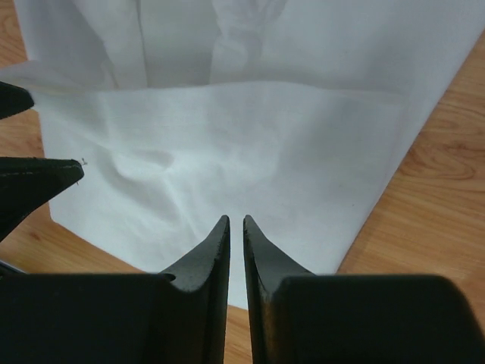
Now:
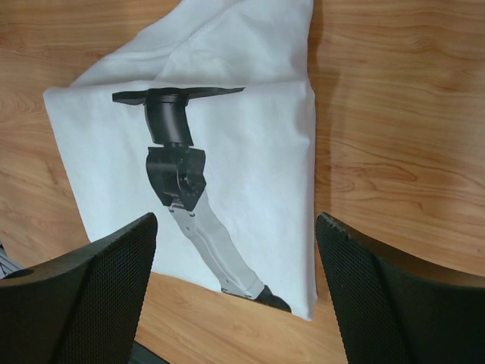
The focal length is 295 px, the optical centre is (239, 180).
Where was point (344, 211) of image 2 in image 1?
[444, 202]
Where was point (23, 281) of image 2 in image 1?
on the gripper
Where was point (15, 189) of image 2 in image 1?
out of view
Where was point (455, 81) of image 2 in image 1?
out of view
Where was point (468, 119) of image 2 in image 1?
out of view
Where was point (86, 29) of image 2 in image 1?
out of view
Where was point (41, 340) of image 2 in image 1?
on the gripper
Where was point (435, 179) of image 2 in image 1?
out of view
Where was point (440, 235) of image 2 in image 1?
out of view
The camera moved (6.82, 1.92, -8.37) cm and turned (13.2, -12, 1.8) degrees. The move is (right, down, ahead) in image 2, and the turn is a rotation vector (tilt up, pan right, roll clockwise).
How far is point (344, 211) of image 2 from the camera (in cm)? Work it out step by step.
Match in image 1: (444, 202)
Lens distortion: small
Corrected for the turn = (444, 202) rotated by (-13.2, 12, -1.8) degrees = (569, 276)
Disparity in x = 569 - 344 = 225 px
Pixels from centre = 569 - 239 = 330 px
Depth = (focal length * move right - pixels from centre * move ahead) / disparity = (295 * 6.82 - 330 * (-8.37)) / 225 = (2011.9 - (-2762.1)) / 225 = 4774 / 225 = 21.2 cm
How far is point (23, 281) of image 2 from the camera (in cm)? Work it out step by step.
Match in image 1: it moves with the camera, so can't triangulate
Depth by eye ~ 6.4 cm
